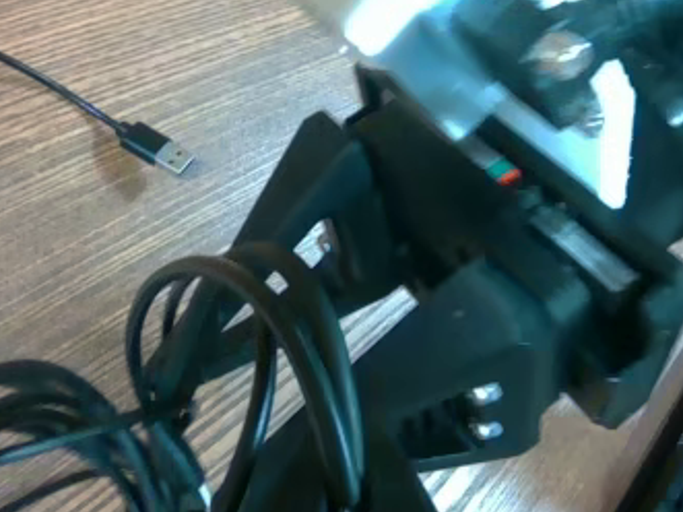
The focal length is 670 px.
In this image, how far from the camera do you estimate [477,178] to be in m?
0.14

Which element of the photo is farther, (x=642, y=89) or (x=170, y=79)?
(x=170, y=79)

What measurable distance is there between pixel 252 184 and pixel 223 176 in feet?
0.05

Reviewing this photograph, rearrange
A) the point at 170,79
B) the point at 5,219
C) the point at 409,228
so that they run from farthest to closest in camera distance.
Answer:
the point at 170,79
the point at 5,219
the point at 409,228

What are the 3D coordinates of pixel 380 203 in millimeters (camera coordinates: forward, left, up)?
(171, -10, 14)

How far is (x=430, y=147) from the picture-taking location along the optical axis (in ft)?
0.49

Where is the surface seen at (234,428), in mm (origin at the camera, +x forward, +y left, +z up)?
(297, 46, -74)

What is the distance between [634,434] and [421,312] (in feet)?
1.24

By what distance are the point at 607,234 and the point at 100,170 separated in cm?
22.2

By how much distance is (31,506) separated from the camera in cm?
24.9

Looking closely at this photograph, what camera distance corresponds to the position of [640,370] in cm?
13.8

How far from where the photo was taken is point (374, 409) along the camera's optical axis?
0.436 feet

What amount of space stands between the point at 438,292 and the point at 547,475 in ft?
1.01

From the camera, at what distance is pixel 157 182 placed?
0.30 m

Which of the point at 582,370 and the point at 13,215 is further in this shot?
the point at 13,215

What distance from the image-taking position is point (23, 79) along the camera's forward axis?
27.4 centimetres

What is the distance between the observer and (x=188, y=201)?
0.998 feet

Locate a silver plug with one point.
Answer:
(166, 151)
